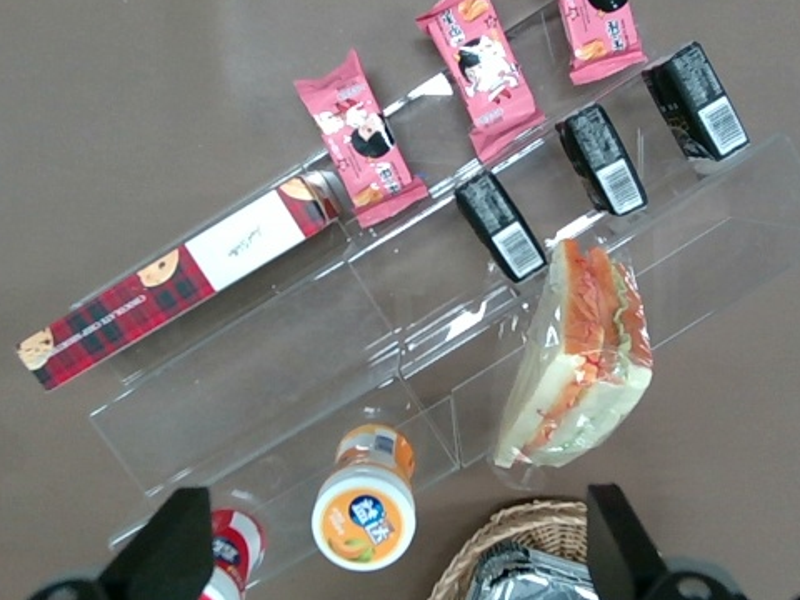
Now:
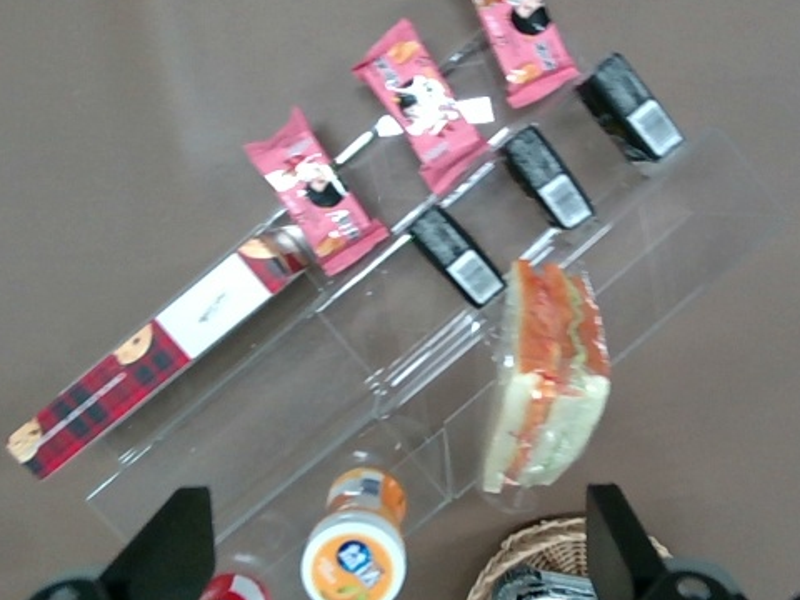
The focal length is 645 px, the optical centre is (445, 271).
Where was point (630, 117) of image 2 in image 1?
[700, 111]
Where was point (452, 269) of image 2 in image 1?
[496, 238]
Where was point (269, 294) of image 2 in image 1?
[303, 237]
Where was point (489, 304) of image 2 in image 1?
[527, 279]
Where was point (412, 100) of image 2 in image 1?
[474, 61]
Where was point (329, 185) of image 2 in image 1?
[376, 135]
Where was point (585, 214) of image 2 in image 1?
[637, 202]
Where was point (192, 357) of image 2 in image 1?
[217, 289]
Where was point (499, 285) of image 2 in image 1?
[539, 262]
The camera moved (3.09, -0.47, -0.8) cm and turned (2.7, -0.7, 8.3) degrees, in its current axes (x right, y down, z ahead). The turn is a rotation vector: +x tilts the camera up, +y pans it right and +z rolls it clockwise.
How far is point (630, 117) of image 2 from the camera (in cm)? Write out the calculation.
Same point in image 1: (700, 111)
Lens distortion: small
Corrected for the turn = (700, 111) rotated by (-2.7, 0.7, -8.3) degrees = (683, 107)
Parallax in x = 683 - 630 = 53 px
Pixels from centre = 683 - 445 = 238 px
Depth = (focal length * move right - pixels from centre * move ahead) / parallax = (645 * 3.09 - 238 * (-0.8)) / 53 = (1993.05 - (-190.4)) / 53 = 2183.45 / 53 = 41.2 cm
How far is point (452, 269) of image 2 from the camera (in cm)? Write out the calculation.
Same point in image 1: (496, 238)
Lens distortion: small
Corrected for the turn = (496, 238) rotated by (-2.7, 0.7, -8.3) degrees = (501, 261)
Parallax in x = 501 - 452 = 49 px
Pixels from centre = 501 - 445 = 56 px
Depth = (focal length * move right - pixels from centre * move ahead) / parallax = (645 * 3.09 - 56 * (-0.8)) / 49 = (1993.05 - (-44.8)) / 49 = 2037.85 / 49 = 41.6 cm
